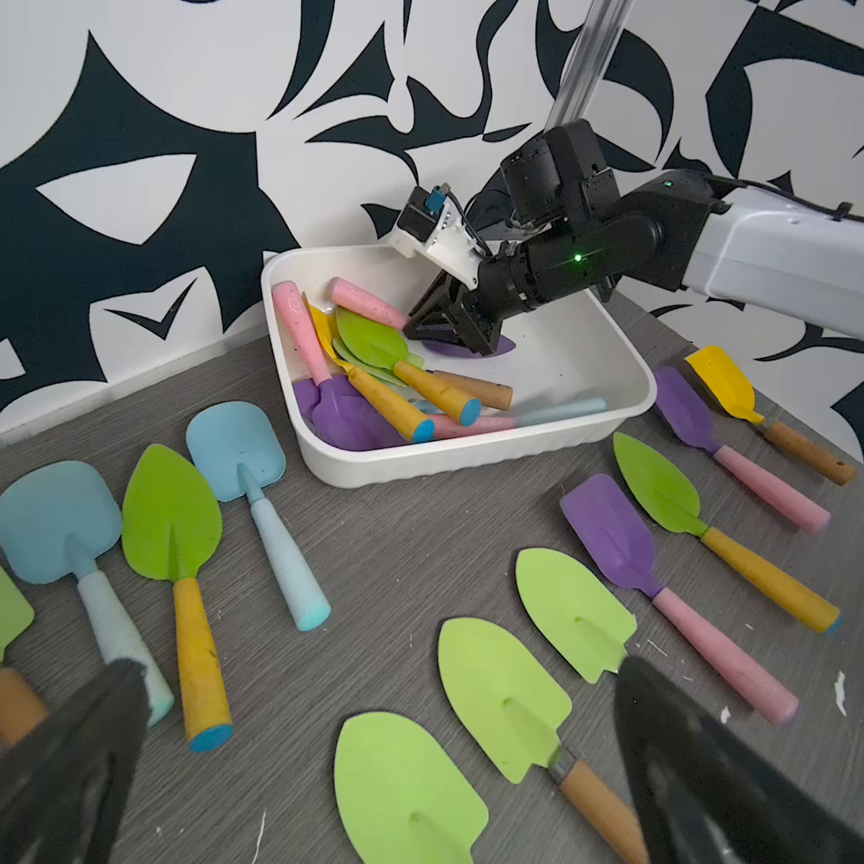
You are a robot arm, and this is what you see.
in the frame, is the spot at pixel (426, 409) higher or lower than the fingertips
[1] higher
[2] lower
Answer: [1] higher
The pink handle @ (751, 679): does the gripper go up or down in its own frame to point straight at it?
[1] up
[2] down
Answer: [2] down
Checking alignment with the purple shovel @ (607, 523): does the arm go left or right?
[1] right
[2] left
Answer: [1] right
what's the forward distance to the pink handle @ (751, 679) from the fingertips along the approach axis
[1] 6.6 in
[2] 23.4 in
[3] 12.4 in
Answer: [1] 6.6 in
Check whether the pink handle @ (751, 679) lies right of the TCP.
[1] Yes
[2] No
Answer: [1] Yes
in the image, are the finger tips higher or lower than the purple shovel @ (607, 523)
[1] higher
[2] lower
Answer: [2] lower
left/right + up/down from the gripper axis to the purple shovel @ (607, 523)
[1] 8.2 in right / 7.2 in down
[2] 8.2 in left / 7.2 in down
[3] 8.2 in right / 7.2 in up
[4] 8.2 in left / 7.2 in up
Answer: [1] 8.2 in right / 7.2 in down
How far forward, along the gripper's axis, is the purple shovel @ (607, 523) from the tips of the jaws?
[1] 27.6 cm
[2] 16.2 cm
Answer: [1] 27.6 cm
